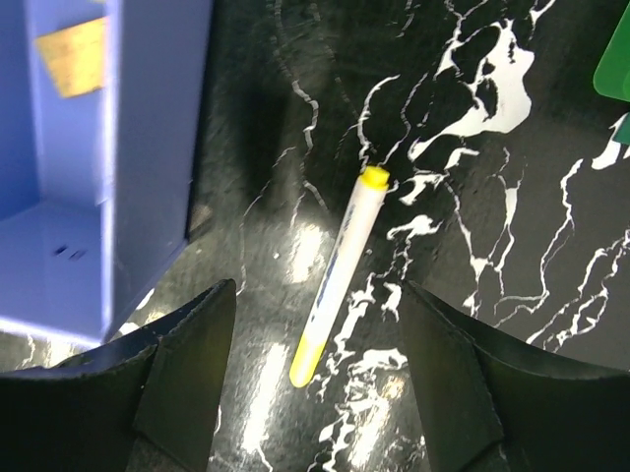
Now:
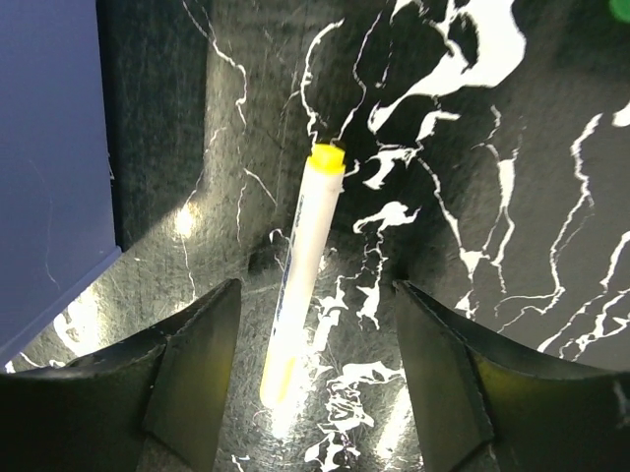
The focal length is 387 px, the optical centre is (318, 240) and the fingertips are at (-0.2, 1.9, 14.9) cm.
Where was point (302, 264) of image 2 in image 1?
[344, 262]
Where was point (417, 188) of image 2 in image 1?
[442, 206]
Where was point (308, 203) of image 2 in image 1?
[357, 211]
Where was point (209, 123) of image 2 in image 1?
[281, 143]
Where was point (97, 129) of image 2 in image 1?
[186, 141]
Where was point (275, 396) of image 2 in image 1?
[301, 379]
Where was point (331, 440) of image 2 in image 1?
[345, 420]
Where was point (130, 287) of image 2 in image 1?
[187, 276]
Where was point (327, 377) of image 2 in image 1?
[349, 361]
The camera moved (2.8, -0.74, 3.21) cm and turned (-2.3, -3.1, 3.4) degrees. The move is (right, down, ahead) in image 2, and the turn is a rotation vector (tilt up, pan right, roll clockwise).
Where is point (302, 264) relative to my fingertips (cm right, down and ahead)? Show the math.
Match in image 1: (344, 262)
Lens distortion: small
With the camera's turn undone = (344, 262) rotated by (2.3, 3.1, -3.4) degrees = (366, 244)
Parallax in x = 366 - 302 = 64 px
Pixels from centre = 366 - 318 = 48 px
Depth = (focal length · move right - pixels from centre · move ahead) / parallax = (387 · 2.8 - 48 · 3.21) / 64 = (1083.6 - 154.08) / 64 = 929.52 / 64 = 14.5 cm
Right of the camera = (x - centre x) · depth / focal length = (302 - 318) · 14.5 / 387 = -0.6 cm
Down from the camera = (y - centre y) · depth / focal length = (264 - 240) · 14.5 / 387 = 0.9 cm
Offset = (right, down, depth) - fingertips = (-0.6, 0.9, 14.5) - (-0.2, 1.9, 14.9) = (-0.4, -1.0, -0.4) cm
If I closed now, would that point be between the fingertips? maybe
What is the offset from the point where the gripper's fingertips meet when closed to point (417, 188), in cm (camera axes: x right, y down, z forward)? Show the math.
Match in image 1: (442, 206)
Lens distortion: small
With the camera's turn undone = (442, 206) rotated by (2.3, 3.1, -3.4) degrees = (463, 181)
Parallax in x = 463 - 417 = 46 px
Pixels from centre = 463 - 318 = 145 px
Depth = (focal length · move right - pixels from centre · move ahead) / parallax = (387 · 2.8 - 145 · 3.21) / 46 = (1083.6 - 465.45) / 46 = 618.15 / 46 = 13.4 cm
Right of the camera = (x - centre x) · depth / focal length = (417 - 318) · 13.4 / 387 = 3.4 cm
Down from the camera = (y - centre y) · depth / focal length = (188 - 240) · 13.4 / 387 = -1.8 cm
Offset = (right, down, depth) - fingertips = (3.4, -1.8, 13.4) - (-0.2, 1.9, 14.9) = (3.6, -3.7, -1.5) cm
If I closed now, would that point be between the fingertips? no
